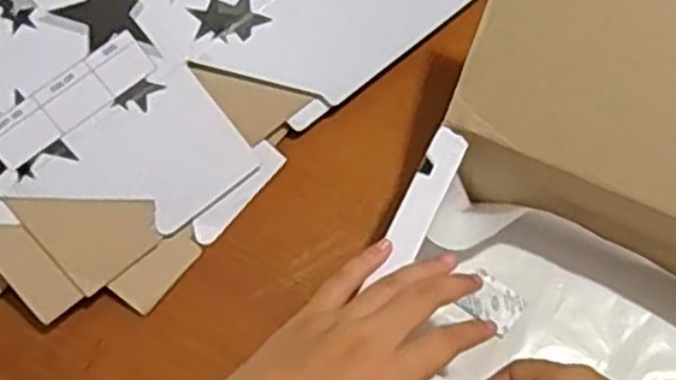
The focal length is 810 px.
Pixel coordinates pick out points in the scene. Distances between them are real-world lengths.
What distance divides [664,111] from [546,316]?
0.510 ft

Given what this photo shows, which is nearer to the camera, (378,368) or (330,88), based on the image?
(378,368)

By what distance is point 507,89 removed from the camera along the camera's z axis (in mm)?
450

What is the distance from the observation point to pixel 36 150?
52.3 cm

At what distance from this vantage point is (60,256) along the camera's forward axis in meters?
0.532

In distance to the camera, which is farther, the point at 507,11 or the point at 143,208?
the point at 143,208

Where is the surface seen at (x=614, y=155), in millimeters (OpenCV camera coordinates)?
(153, -19, 439)

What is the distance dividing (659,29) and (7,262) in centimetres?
41.5

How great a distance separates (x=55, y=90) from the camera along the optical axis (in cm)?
52.2

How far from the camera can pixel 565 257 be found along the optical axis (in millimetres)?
495

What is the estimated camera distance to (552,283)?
0.522m

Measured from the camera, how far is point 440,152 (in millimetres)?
459

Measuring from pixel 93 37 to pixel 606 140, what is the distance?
0.321 m

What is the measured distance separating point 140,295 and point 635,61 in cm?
34.2

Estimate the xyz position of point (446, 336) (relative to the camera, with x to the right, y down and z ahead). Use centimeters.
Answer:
(5.4, 7.2, 40.4)

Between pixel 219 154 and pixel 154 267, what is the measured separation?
0.280 feet

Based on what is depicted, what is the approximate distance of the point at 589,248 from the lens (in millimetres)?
485

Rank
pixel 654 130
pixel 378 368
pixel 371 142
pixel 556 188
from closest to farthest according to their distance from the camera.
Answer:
pixel 378 368 < pixel 654 130 < pixel 556 188 < pixel 371 142

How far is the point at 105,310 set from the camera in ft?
1.807

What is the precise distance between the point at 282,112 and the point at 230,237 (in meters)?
0.093

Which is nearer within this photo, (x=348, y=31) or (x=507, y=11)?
(x=507, y=11)

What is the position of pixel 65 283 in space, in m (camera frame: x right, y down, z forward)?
(-0.171, 0.058, 0.533)

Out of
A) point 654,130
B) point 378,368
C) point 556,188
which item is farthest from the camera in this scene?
point 556,188
